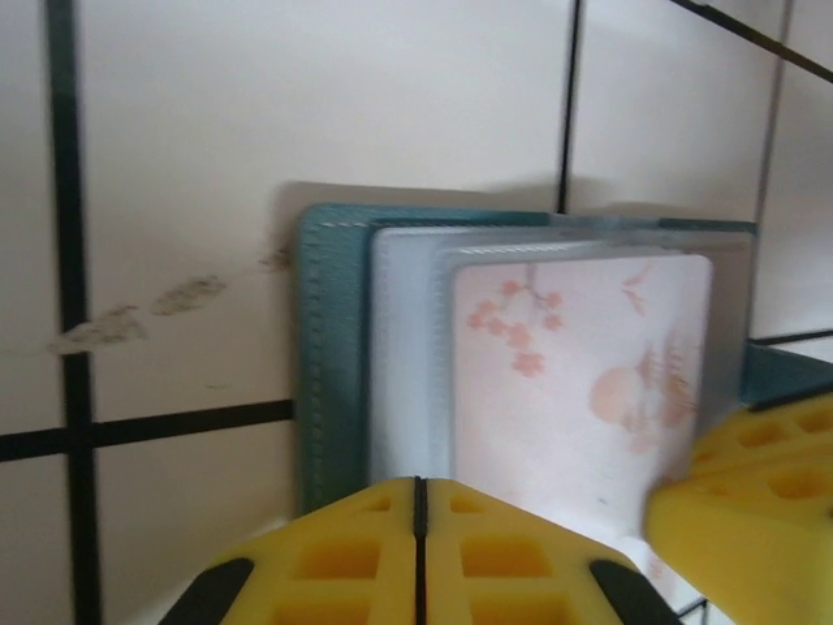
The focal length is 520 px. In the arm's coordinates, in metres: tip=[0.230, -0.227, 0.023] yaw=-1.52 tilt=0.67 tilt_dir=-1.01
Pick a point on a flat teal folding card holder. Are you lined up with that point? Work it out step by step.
Flat teal folding card holder: at (327, 366)
Going straight down, the gripper lands at: (379, 471)
Error right in the image ~ -0.013 m
Error up in the image ~ 0.026 m
Image right, in the arm's axes = (cos(yaw), sin(yaw)) = (cos(-1.52), sin(-1.52)) = (0.051, -0.999)
Image up, in the arm's axes = (-sin(yaw), cos(yaw)) = (0.999, 0.051)
Move = error right * image right + error up * image up = -0.013 * (0.051, -0.999) + 0.026 * (0.999, 0.051) = (0.025, 0.014) m
Goal = tip + move = (0.230, -0.227) + (0.025, 0.014) = (0.255, -0.213) m
Distance to move = sqrt(0.025**2 + 0.014**2) = 0.029 m
Lined up (within 0.02 m)? 0.029 >= 0.02, so no
